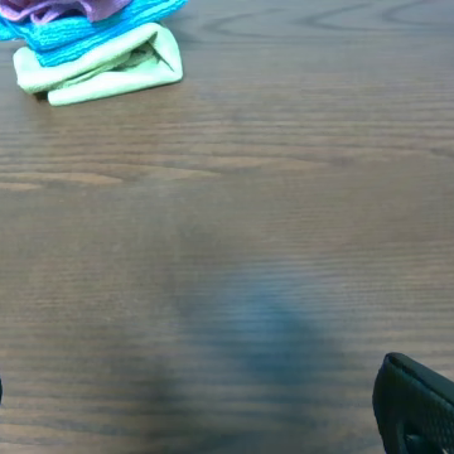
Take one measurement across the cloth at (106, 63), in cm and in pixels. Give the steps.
Real size: about 14.8 cm
Opposite edges: (18, 81), (178, 50)
Size in pixels = sqrt((178 - 18)^2 + (81 - 50)^2) = 163 px
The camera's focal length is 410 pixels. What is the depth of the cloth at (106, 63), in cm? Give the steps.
Distance = focal length * real size / size in pixels = 410 * 14.8 / 163 = 37.2 cm
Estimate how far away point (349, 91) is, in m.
0.38
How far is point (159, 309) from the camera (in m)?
0.24
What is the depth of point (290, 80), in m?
0.39
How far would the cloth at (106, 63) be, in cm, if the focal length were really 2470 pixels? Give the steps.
Distance = focal length * real size / size in pixels = 2470 * 14.8 / 163 = 224.3 cm
